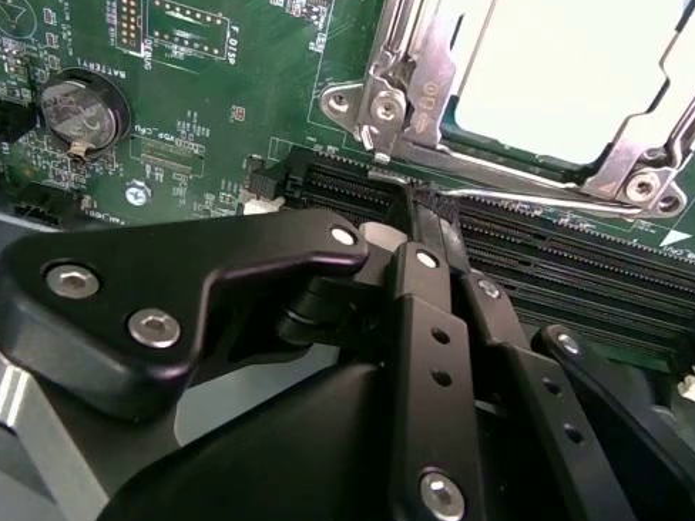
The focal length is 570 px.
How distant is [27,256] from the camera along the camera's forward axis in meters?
0.076

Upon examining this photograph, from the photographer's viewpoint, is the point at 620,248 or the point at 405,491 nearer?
the point at 405,491

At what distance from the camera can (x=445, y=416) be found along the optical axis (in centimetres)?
7.7

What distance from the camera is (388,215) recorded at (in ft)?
0.522

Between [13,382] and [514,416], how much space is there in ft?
0.240

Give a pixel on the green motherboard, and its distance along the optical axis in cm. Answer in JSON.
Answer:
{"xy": [211, 2], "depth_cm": 13.5}

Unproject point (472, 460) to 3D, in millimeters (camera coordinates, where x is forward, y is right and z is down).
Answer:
(71, 16, 25)

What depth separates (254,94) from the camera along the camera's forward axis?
0.148m

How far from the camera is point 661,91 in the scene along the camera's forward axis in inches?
4.95

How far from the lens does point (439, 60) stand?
0.128m

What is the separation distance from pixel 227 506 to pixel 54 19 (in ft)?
0.439

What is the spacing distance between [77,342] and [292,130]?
0.097 metres

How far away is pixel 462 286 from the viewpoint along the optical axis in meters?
0.123

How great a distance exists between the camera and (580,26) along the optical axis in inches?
4.66

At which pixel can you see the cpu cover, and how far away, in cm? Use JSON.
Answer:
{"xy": [667, 128], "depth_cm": 13.1}

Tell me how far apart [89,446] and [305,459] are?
0.026 metres

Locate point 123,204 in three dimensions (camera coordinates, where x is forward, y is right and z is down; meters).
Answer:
(0.178, -0.069, -0.017)

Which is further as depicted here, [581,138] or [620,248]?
[620,248]

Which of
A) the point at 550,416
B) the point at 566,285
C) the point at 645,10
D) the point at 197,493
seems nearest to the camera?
the point at 197,493
